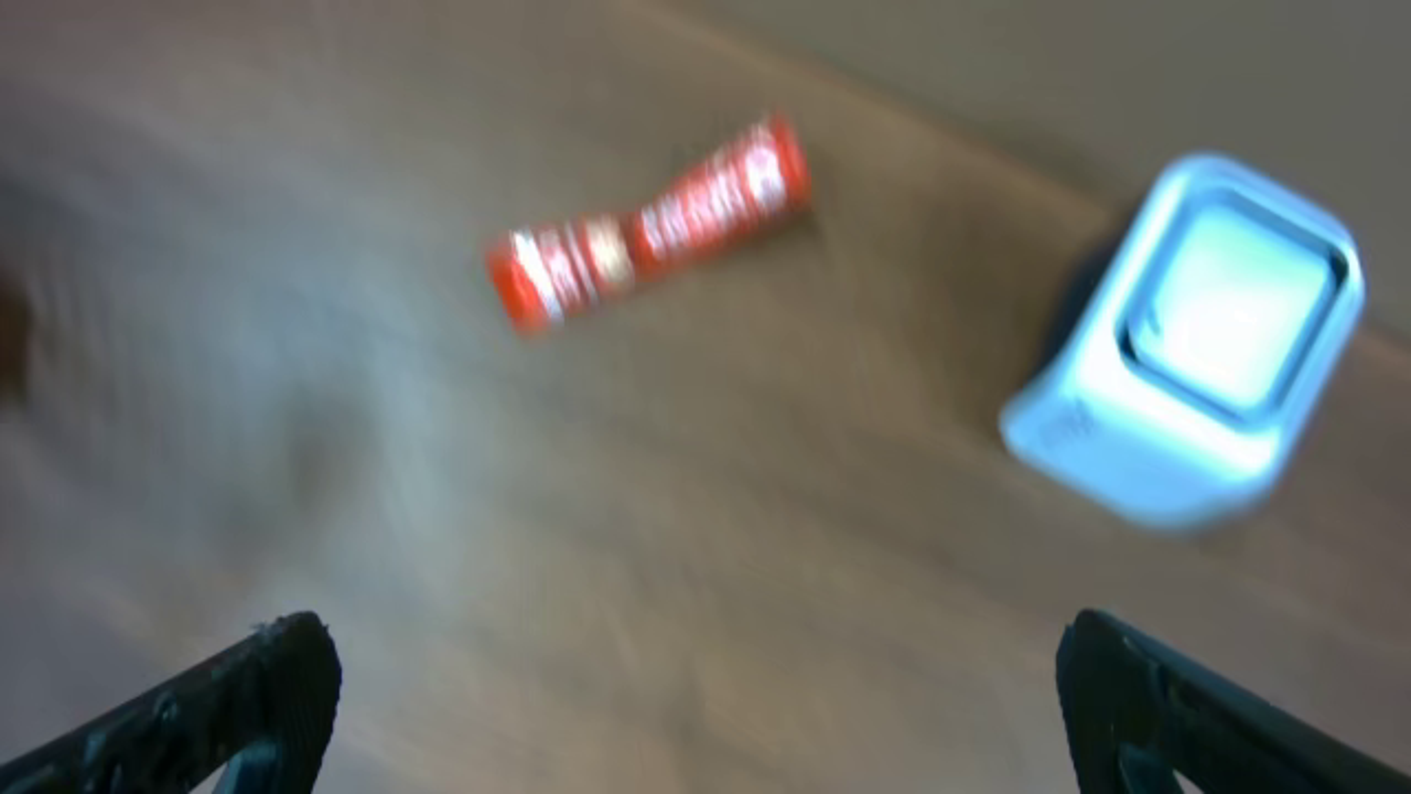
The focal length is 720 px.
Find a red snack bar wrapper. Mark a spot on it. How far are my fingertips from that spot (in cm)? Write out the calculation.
Where the fingertips would meet: pixel (699, 651), depth: about 9.5 cm
Red snack bar wrapper: pixel (576, 263), depth: about 32.8 cm
Ahead = object depth - fingertip depth = 32.8 - 9.5 = 23.3 cm
Right of the fingertips: about -5.9 cm
Down from the fingertips: about -9.5 cm
Distance = sqrt(ahead^2 + right^2 + down^2) = sqrt(23.3^2 + (-5.9)^2 + (-9.5)^2) = 25.8 cm
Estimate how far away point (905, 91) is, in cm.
38.1
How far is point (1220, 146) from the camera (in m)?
0.34
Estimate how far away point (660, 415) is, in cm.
31.3
